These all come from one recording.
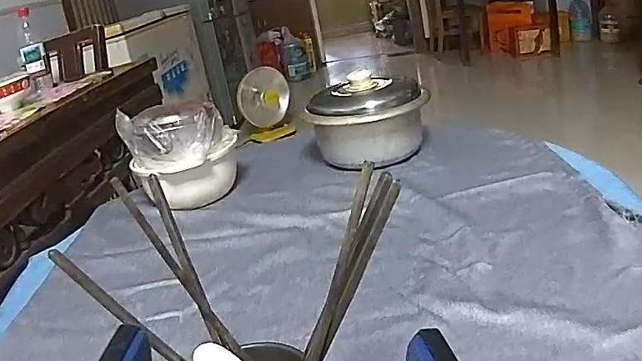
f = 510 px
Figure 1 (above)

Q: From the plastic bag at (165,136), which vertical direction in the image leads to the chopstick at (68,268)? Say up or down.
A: Down.
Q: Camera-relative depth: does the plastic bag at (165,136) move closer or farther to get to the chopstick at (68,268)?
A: Closer.
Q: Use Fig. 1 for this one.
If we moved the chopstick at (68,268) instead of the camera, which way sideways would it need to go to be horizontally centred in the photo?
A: Right.
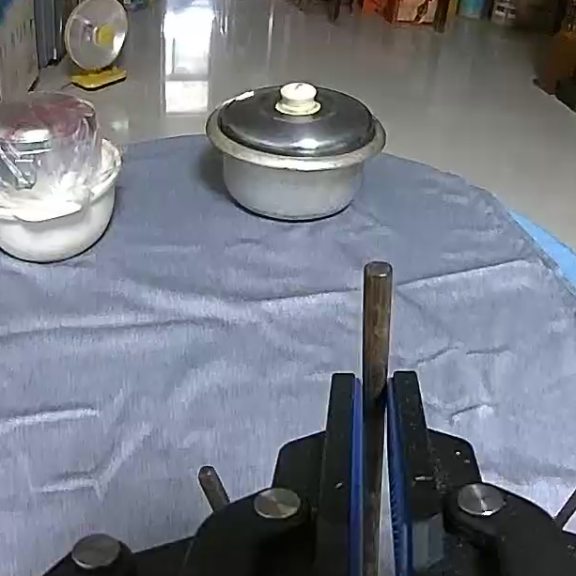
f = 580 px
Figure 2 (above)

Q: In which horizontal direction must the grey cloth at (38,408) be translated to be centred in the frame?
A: Right.
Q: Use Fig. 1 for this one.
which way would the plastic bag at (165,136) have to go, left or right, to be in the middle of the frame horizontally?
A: Right.
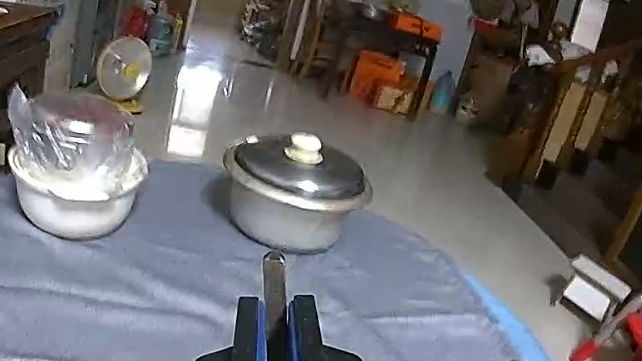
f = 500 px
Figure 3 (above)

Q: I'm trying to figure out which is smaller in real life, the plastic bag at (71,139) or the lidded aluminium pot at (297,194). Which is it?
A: The plastic bag.
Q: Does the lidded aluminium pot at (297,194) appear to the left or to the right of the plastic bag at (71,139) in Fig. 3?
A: Right.
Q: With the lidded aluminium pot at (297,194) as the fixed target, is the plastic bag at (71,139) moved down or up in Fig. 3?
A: Down.
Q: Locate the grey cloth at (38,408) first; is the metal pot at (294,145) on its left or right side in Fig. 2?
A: Right.
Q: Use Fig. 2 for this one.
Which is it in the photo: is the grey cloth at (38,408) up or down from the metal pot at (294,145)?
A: Down.
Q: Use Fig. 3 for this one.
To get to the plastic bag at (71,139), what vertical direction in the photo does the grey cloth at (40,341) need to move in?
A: Up.
